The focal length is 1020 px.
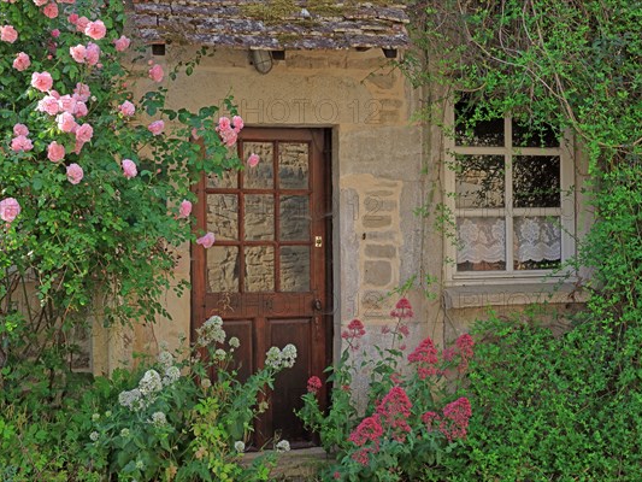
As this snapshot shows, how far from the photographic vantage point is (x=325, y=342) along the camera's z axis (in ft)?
23.5

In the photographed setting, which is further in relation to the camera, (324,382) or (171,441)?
(324,382)

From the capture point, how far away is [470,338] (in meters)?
6.38

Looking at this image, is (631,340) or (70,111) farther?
(631,340)

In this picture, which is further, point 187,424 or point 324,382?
point 324,382

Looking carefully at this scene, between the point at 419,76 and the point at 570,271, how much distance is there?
5.68 ft

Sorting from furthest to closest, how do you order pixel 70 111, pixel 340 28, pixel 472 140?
pixel 472 140 → pixel 340 28 → pixel 70 111

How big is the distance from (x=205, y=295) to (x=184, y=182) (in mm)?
1323

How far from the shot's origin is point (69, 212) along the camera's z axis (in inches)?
208

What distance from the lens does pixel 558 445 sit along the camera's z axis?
21.2 feet

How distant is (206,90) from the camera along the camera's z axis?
677 centimetres

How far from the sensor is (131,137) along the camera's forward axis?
550 cm

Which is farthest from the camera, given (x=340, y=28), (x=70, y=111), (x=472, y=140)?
(x=472, y=140)

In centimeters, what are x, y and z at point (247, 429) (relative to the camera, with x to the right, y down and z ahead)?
(-43, 109, 592)

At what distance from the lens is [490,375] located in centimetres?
671

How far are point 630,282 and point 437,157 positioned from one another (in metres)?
1.58

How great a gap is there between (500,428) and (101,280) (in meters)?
2.72

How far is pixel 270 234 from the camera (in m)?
7.08

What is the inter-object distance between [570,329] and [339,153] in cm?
207

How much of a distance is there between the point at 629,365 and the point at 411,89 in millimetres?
2376

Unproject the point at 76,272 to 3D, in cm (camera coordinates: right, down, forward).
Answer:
(-132, 17, 555)

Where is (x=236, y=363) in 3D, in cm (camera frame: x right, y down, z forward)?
(-57, 83, 695)

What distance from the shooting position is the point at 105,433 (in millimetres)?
5522
